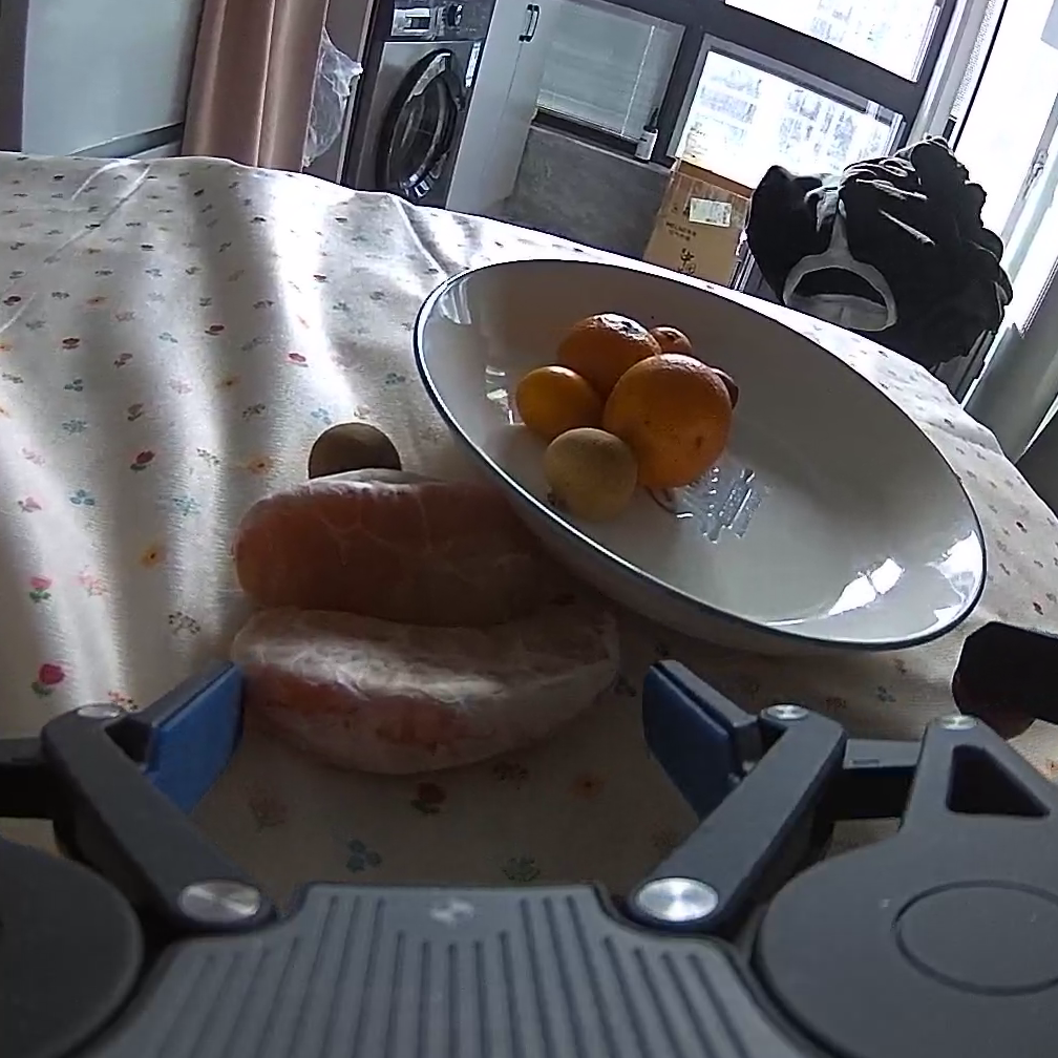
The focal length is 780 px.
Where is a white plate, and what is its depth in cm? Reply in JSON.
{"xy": [833, 531], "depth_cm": 26.1}
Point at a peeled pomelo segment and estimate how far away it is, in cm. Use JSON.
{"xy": [361, 693], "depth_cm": 15.0}
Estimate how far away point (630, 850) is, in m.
0.154
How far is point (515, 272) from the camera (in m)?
0.290
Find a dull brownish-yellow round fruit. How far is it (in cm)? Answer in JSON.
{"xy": [589, 465], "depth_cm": 22.5}
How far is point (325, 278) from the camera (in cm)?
33.5
